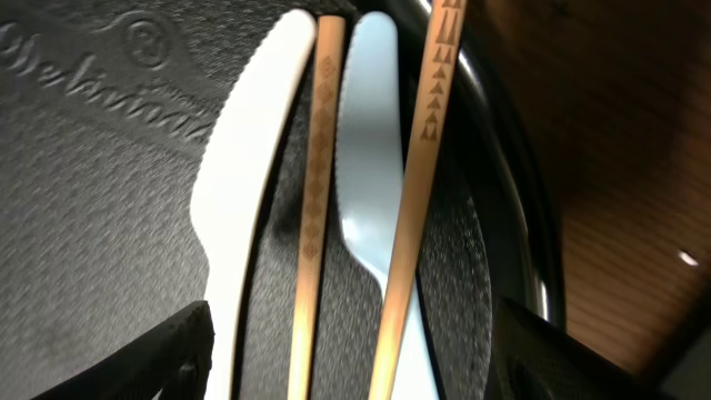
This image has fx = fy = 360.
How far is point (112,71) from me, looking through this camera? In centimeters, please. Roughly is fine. 11
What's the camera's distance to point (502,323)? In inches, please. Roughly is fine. 4
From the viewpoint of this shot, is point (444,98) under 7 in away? Yep.
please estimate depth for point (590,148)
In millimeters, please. 115
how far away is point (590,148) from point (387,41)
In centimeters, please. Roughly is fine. 7
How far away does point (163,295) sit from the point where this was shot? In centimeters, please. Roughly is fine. 13
